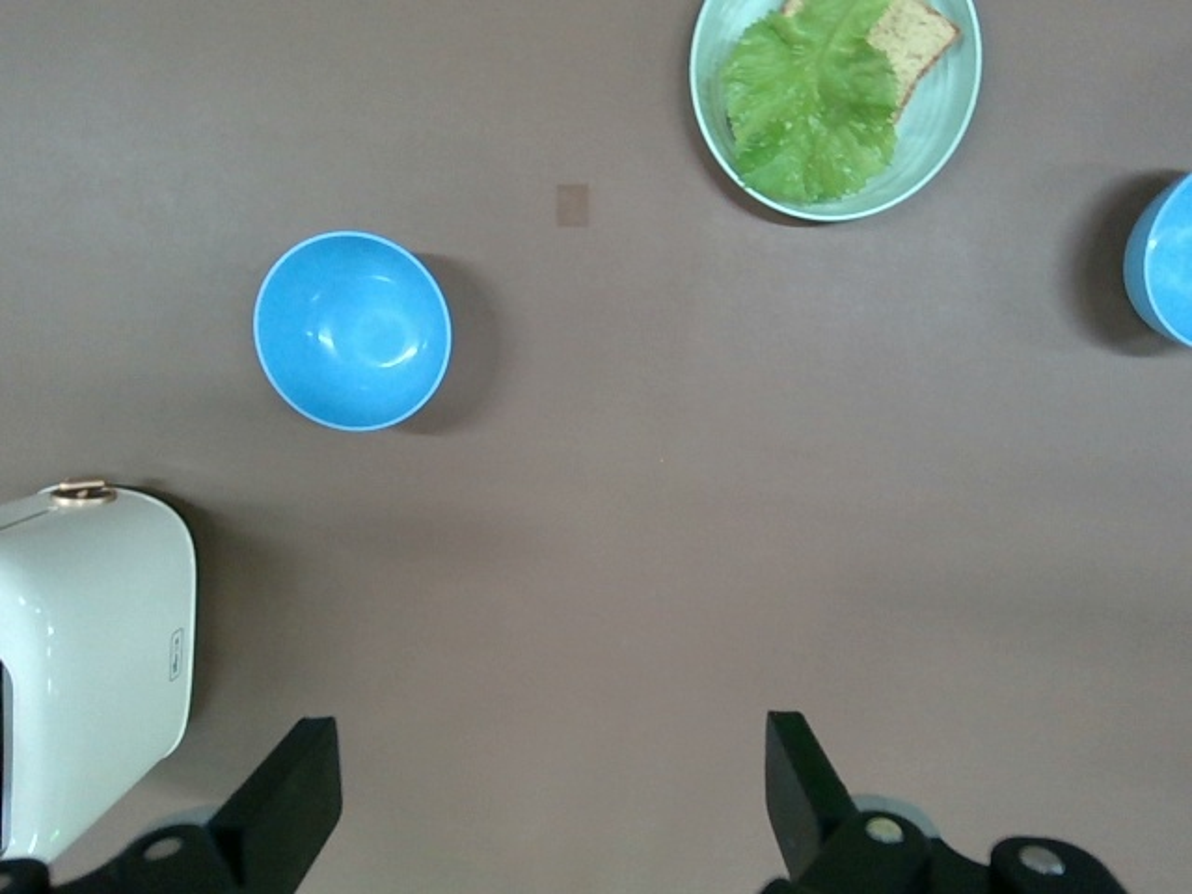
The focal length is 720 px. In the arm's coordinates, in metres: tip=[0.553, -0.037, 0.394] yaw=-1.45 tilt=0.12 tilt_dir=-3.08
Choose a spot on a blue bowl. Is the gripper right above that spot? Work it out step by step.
Blue bowl: pixel (354, 321)
Spot straight below the gripper: (591, 429)
Error right in the picture ≈ -0.174 m
Error up in the picture ≈ 0.087 m
Picture right, in the arm's axes = (cos(yaw), sin(yaw)) = (cos(-1.45), sin(-1.45)) = (0.121, -0.993)
Picture up, in the arm's axes = (-sin(yaw), cos(yaw)) = (0.993, 0.121)
Move = error right × picture right + error up × picture up = -0.174 × (0.121, -0.993) + 0.087 × (0.993, 0.121) = (0.065, 0.183) m
New position = tip + move = (0.553, -0.037) + (0.065, 0.183) = (0.618, 0.146) m
Length of the move = √(0.065² + 0.183²) = 0.194 m
Lined up (within 0.02 m)? 0.194 ≥ 0.02, so no
